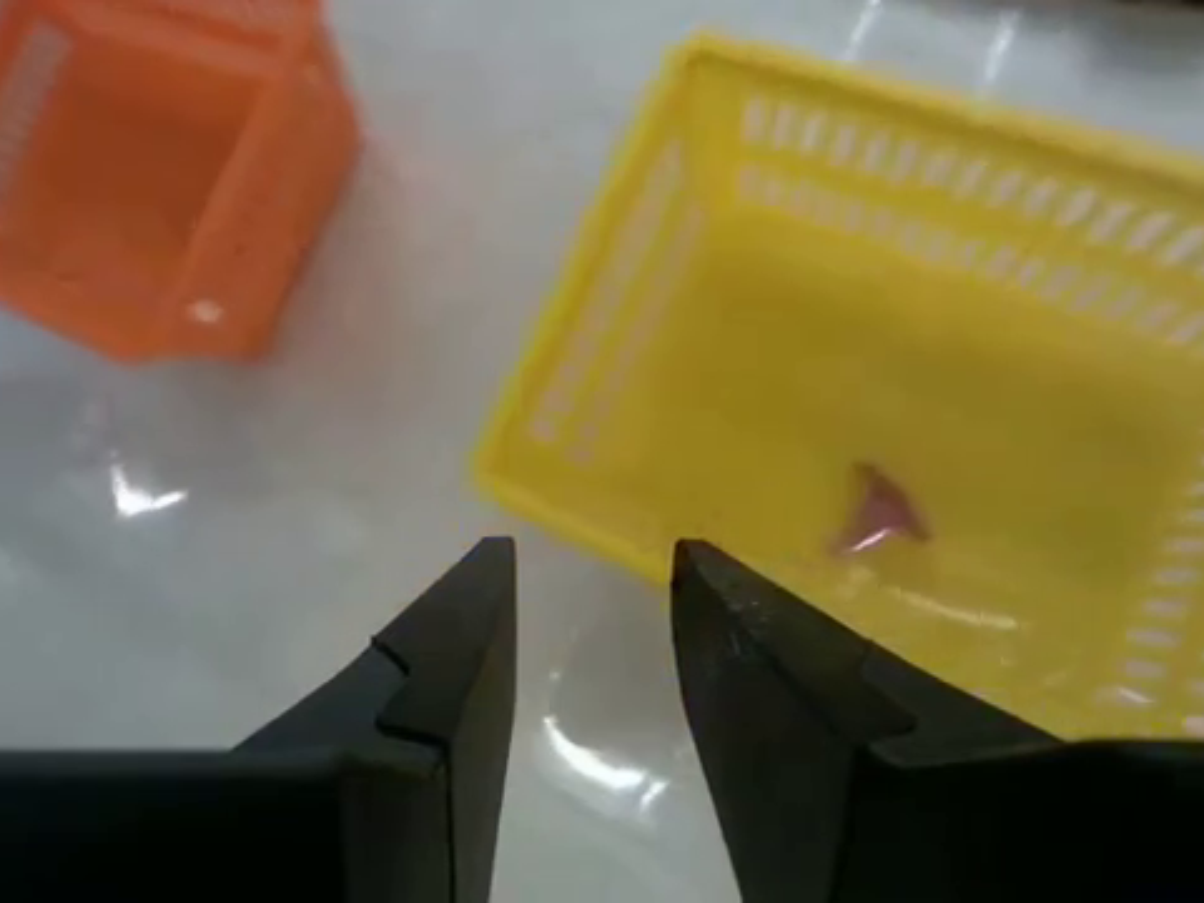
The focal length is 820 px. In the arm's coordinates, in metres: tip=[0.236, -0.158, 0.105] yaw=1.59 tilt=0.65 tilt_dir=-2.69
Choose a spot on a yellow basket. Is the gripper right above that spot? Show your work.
Yellow basket: pixel (941, 377)
Where the gripper would land: (707, 612)
Error right in the image ≈ 0.060 m
Error up in the image ≈ 0.057 m
Image right, in the arm's axes = (cos(yaw), sin(yaw)) = (cos(1.59), sin(1.59)) = (-0.019, 1.000)
Image up, in the arm's axes = (-sin(yaw), cos(yaw)) = (-1.000, -0.019)
Move = error right · image right + error up · image up = 0.060 · (-0.019, 1.000) + 0.057 · (-1.000, -0.019) = (-0.058, 0.059) m
Target = tip + move = (0.236, -0.158) + (-0.058, 0.059) = (0.178, -0.099) m
Distance to move = √((-0.058)² + 0.059²) = 0.083 m
Lined up (within 0.02 m)? 0.083 ≥ 0.02, so no
